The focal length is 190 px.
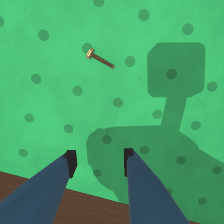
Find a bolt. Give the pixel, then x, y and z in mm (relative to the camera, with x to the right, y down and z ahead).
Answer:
(98, 58), at (-15, -58, 212)

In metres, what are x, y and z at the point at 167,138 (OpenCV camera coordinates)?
(0.069, 0.034, 0.239)

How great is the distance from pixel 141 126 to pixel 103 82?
0.233 feet

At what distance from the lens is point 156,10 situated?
0.20 metres

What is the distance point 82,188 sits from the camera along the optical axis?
266 mm

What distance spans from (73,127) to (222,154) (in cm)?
19.2

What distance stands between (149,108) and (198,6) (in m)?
0.12

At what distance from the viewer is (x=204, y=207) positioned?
0.26 meters

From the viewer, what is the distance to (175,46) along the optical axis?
0.21 meters

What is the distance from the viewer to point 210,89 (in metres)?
0.22

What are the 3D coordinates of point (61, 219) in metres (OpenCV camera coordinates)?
(-0.339, 0.722, 1.320)

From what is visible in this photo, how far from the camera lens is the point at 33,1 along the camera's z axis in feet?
0.69

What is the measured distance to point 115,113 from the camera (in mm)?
235

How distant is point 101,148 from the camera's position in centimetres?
24.8
